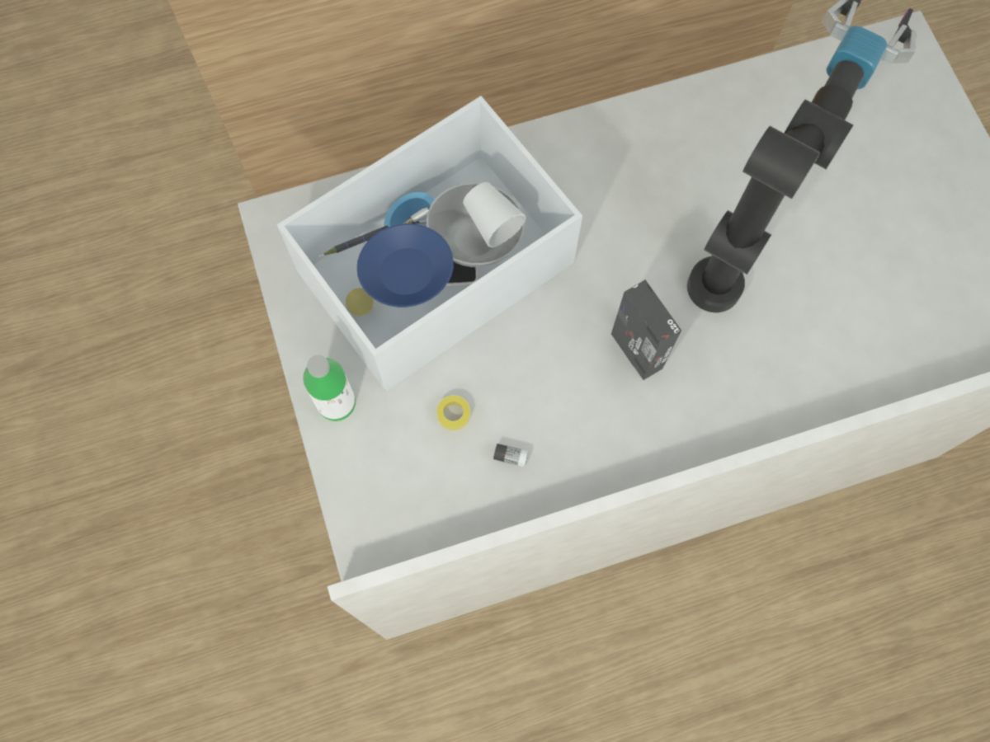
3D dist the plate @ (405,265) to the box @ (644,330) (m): 0.38
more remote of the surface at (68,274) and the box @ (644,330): surface at (68,274)
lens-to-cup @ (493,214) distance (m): 1.55
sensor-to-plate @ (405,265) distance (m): 1.57
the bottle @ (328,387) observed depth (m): 1.49
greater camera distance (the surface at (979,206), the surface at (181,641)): surface at (181,641)
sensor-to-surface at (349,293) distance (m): 1.65
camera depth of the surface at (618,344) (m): 1.66
